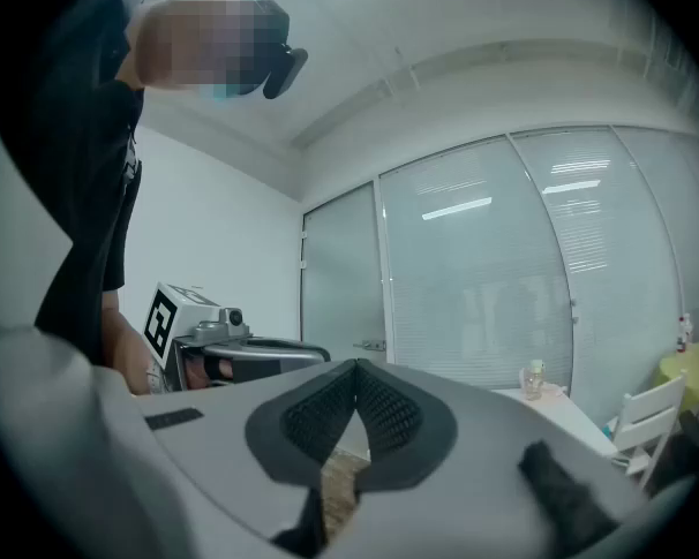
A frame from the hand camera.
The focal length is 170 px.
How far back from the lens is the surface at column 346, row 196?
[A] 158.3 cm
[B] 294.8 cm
A
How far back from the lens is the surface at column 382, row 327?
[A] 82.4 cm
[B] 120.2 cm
B
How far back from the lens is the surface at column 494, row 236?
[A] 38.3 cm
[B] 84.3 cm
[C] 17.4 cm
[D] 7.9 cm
B
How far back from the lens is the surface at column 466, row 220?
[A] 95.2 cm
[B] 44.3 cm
A
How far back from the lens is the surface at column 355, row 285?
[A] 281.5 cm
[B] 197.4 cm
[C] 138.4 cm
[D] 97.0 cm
C
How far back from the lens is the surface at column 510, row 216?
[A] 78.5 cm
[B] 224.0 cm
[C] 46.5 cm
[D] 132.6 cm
A
